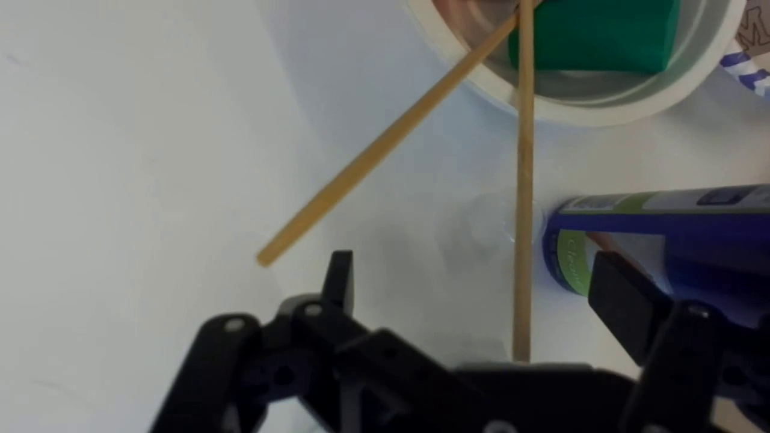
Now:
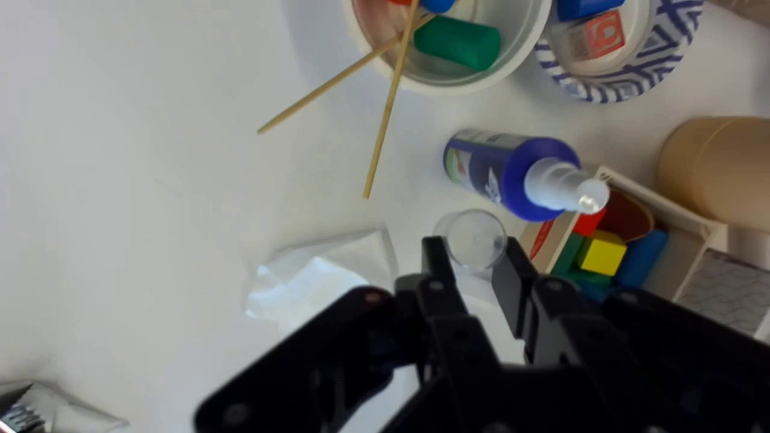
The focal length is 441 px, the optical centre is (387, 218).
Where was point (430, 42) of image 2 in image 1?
[544, 44]
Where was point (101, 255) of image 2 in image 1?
out of view
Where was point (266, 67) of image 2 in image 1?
[250, 127]
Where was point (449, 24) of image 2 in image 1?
[581, 5]
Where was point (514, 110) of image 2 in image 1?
[660, 150]
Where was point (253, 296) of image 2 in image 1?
out of view
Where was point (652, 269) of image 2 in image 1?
out of view
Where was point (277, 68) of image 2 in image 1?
[270, 128]
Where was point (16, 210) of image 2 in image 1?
out of view
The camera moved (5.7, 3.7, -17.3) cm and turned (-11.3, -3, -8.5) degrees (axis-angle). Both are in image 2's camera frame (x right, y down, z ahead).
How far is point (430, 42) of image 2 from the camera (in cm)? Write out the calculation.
In image 1: (544, 44)
Lens distortion: small
Without the rotation = (544, 44) rotated by (11.3, 3, 8.5) degrees = (622, -40)
Disparity in x = 622 - 430 = 192 px
Pixels from centre = 622 - 387 = 235 px
Depth = (focal length * move right - pixels from centre * move ahead) / disparity = (441 * 5.7 - 235 * (-17.3)) / 192 = (2513.7 - (-4065.5)) / 192 = 6579.2 / 192 = 34.3 cm
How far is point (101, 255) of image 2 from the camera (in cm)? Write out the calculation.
In image 1: out of view, so can't triangulate
Depth ≈ 37.7 cm
